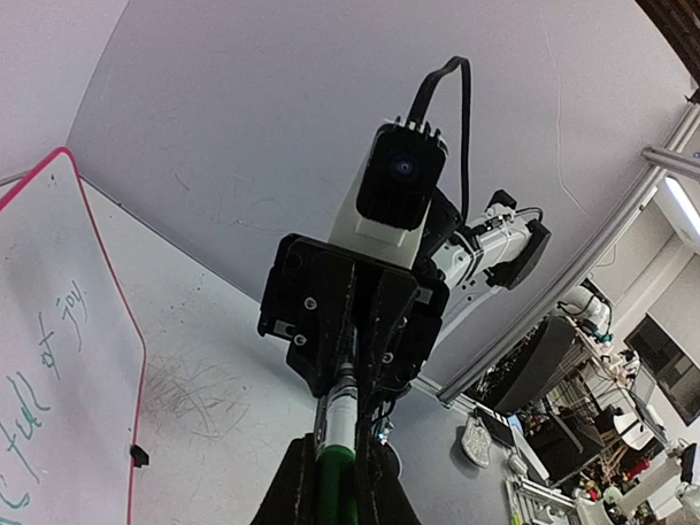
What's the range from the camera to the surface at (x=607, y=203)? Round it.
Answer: roughly 69 cm
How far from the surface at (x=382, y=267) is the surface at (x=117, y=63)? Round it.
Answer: roughly 75 cm
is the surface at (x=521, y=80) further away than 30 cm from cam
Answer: yes
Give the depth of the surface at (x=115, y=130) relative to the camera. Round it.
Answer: roughly 67 cm
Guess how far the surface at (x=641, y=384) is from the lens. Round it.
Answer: roughly 231 cm
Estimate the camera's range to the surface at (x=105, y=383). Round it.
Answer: roughly 34 cm
